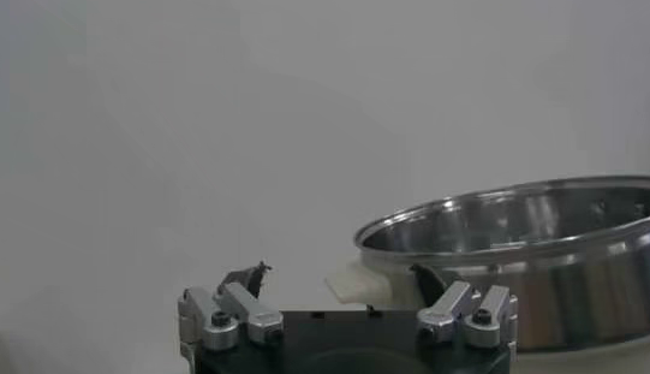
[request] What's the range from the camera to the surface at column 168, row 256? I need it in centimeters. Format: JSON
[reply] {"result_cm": 67.5}
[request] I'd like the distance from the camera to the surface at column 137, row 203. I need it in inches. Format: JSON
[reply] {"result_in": 26.0}
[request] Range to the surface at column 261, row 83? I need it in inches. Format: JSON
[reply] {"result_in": 25.6}
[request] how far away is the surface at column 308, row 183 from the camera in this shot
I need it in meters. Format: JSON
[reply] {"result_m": 0.677}
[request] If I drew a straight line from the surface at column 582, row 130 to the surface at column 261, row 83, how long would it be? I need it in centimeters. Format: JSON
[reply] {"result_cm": 57.2}
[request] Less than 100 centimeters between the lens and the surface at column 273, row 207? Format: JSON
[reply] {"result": true}
